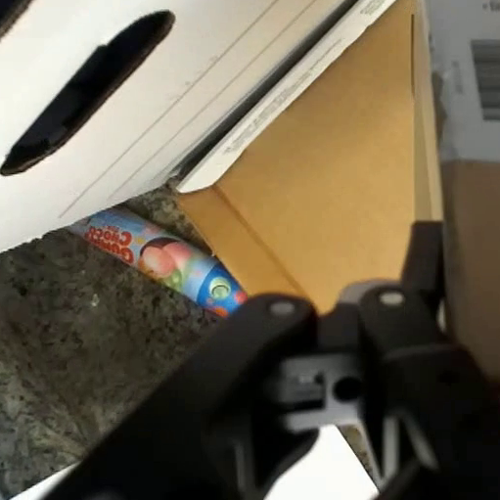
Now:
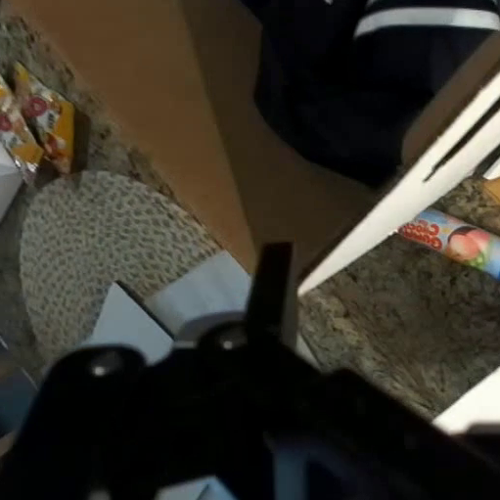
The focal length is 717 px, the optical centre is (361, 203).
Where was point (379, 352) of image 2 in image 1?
[30, 390]
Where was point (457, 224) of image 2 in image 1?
[155, 234]
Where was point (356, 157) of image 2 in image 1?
out of view
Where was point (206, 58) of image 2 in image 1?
out of view
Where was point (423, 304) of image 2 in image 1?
[112, 330]
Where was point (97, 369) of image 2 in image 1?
on the gripper
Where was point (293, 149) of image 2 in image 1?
out of view
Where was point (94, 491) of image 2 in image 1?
on the gripper
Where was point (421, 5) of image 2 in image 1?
out of view
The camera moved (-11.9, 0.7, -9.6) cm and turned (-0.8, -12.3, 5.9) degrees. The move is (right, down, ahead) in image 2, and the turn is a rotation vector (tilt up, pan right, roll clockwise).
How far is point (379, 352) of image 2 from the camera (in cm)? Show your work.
In image 1: (30, 390)
Lens distortion: small
Corrected for the turn = (30, 390) rotated by (0.8, 12.3, -5.9) degrees = (221, 390)
Disparity in x = 221 − 379 = -158 px
Pixels from centre = 221 − 361 = -140 px
Depth = (focal length × move right − pixels from centre × move ahead) / disparity = (717 × (-11.9) − (-140) × (-9.6)) / (-158) = (-8532.3 − 1344) / (-158) = -9876.3 / (-158) = 62.5 cm
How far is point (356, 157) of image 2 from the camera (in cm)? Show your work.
In image 1: out of view, so can't triangulate
Depth ≈ 48.1 cm
